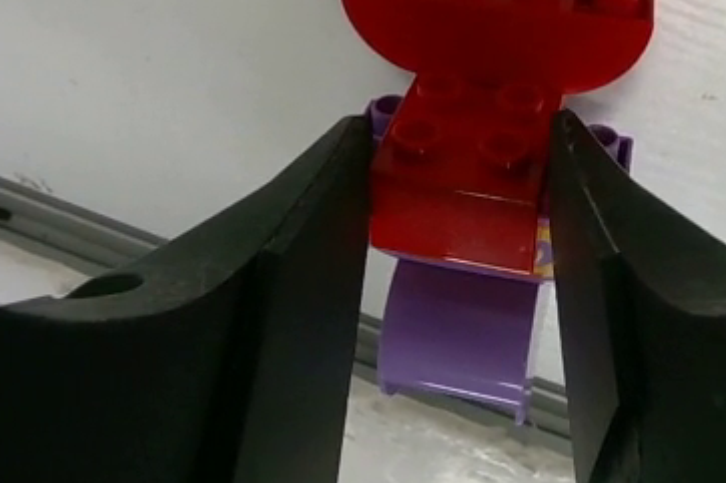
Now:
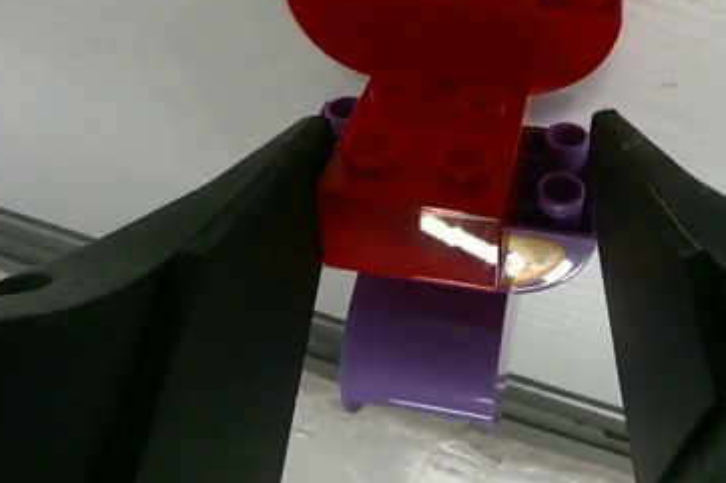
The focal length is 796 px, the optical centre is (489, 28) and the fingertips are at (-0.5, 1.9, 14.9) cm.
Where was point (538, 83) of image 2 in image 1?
[572, 83]
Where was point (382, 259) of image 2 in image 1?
[424, 241]
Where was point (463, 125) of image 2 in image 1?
[502, 118]
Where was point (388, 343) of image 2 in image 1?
[424, 328]
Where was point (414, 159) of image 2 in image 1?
[457, 146]
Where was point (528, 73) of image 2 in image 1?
[563, 73]
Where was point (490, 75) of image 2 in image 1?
[528, 74]
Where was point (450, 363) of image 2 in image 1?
[482, 349]
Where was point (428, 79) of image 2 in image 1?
[470, 76]
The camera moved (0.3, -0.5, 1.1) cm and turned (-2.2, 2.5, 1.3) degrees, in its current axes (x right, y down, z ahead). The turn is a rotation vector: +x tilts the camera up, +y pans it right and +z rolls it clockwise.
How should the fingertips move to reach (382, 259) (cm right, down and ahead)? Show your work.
In image 1: (424, 241)
Lens distortion: small
Corrected for the turn = (424, 241) rotated by (2.2, -2.5, -1.3) degrees = (394, 211)
Shift in y = 211 - 259 = -48 px
Pixels from centre = 211 - 28 = 183 px
Depth = (focal length × move down - pixels from centre × move ahead) / shift = (796 × (-0.5) - 183 × 1.1) / (-48) = (-398 - 201.3) / (-48) = -599.3 / (-48) = 12.5 cm
Right of the camera = (x - centre x) × depth / focal length = (382 - 489) × 12.5 / 796 = -1.7 cm
Down from the camera = (y - centre y) × depth / focal length = (259 - 28) × 12.5 / 796 = 3.6 cm
From the fingertips = (right, down, depth) - fingertips = (-1.7, 3.6, 12.5) - (-0.5, 1.9, 14.9) = (-1.2, 1.7, -2.4) cm
Is that point where the fingertips would close? maybe
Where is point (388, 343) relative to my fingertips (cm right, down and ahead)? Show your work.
In image 1: (424, 328)
Lens distortion: small
Corrected for the turn = (424, 328) rotated by (2.2, -2.5, -1.3) degrees = (396, 297)
Shift in y = 297 - 343 = -46 px
Pixels from centre = 297 - 28 = 269 px
Depth = (focal length × move down - pixels from centre × move ahead) / shift = (796 × (-0.5) - 269 × 1.1) / (-46) = (-398 - 295.9) / (-46) = -693.9 / (-46) = 15.1 cm
Right of the camera = (x - centre x) × depth / focal length = (388 - 489) × 15.1 / 796 = -1.9 cm
Down from the camera = (y - centre y) × depth / focal length = (343 - 28) × 15.1 / 796 = 6.0 cm
From the fingertips = (right, down, depth) - fingertips = (-1.9, 6.0, 15.1) - (-0.5, 1.9, 14.9) = (-1.4, 4.1, 0.2) cm
Is that point where the fingertips would close? no
